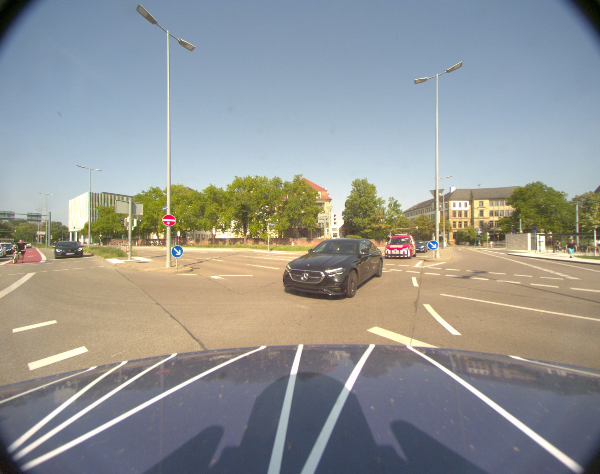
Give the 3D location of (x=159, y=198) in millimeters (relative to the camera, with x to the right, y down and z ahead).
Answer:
(-39977, -11477, 59517)

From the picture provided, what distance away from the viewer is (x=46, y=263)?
15.6 meters

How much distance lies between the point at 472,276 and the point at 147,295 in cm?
1150

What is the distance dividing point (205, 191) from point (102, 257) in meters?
41.3

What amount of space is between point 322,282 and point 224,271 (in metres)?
7.07

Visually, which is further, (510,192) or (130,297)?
(510,192)

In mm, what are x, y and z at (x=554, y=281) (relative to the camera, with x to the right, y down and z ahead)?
(8879, 1481, 7395)

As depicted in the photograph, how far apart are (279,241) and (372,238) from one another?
28030 millimetres

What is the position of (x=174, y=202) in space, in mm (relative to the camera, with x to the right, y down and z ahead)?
(-35440, -10238, 58809)

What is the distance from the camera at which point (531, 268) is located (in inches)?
427

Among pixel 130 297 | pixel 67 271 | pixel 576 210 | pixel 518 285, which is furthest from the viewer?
pixel 576 210

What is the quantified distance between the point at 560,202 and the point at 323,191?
70019 millimetres

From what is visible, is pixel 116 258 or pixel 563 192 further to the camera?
pixel 563 192

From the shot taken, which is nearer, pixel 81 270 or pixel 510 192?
pixel 81 270

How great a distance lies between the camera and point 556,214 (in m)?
62.4

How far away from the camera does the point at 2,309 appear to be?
5.38 meters

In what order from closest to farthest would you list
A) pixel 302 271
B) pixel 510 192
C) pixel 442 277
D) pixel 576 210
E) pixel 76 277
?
1. pixel 302 271
2. pixel 442 277
3. pixel 76 277
4. pixel 576 210
5. pixel 510 192

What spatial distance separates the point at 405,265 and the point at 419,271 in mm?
2203

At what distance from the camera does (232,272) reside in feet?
34.2

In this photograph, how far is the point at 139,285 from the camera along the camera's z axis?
308 inches

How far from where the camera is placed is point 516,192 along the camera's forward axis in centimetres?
7160

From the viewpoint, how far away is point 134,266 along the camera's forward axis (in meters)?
12.3

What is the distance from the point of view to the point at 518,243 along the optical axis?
35945 mm
